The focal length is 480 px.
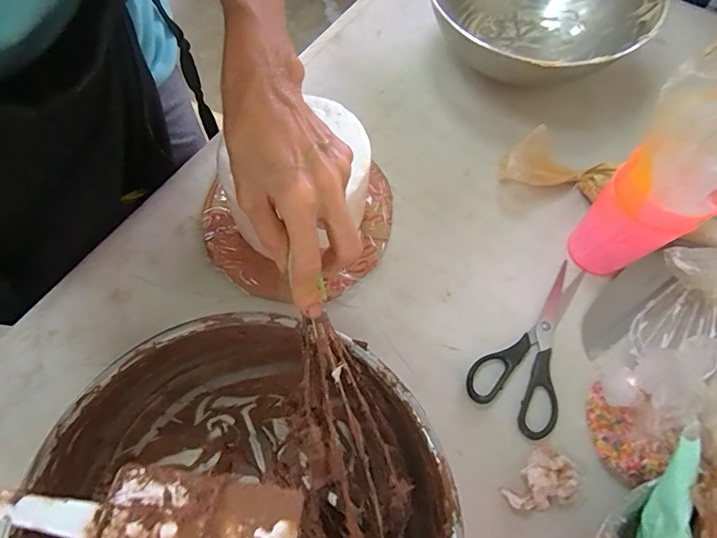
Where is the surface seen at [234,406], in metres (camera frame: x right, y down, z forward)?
(-0.100, 0.108, 0.389)

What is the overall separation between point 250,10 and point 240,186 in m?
0.106

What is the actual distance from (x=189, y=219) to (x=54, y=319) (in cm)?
14.6

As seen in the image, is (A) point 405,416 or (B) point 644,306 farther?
(B) point 644,306

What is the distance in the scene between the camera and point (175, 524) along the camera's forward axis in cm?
21.7

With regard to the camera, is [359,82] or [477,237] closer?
[477,237]

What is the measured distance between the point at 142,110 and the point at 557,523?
47.8 cm

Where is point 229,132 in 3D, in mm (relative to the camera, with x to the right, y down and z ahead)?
(-76, -81, 269)

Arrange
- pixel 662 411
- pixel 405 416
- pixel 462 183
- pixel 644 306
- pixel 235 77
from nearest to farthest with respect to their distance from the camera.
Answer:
pixel 235 77 → pixel 405 416 → pixel 662 411 → pixel 644 306 → pixel 462 183

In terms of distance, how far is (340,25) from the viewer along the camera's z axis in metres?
0.598

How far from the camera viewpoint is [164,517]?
21.6cm

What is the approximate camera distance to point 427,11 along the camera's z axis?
2.028 ft

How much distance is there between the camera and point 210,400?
15.01 inches

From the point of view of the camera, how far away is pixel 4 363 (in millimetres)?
404

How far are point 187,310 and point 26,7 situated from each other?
0.273 m

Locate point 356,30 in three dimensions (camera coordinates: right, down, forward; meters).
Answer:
(-0.003, -0.314, 0.596)

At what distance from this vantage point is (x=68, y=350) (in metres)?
0.409

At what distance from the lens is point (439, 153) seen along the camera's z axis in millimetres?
507

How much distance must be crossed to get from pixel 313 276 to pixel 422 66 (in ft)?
1.291

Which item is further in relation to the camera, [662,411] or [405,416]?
[662,411]

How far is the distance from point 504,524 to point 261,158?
326 mm

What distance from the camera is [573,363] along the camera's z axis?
16.82 inches

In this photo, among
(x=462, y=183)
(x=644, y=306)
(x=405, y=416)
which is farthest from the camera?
(x=462, y=183)
